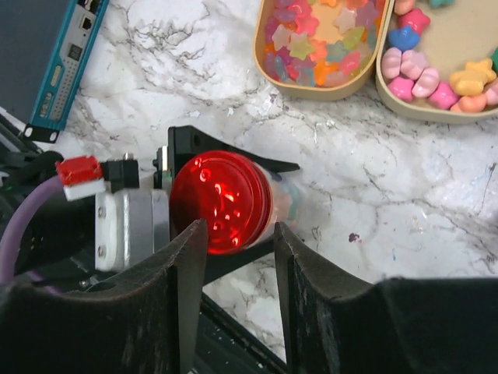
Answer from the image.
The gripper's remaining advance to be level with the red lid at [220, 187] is four centimetres.
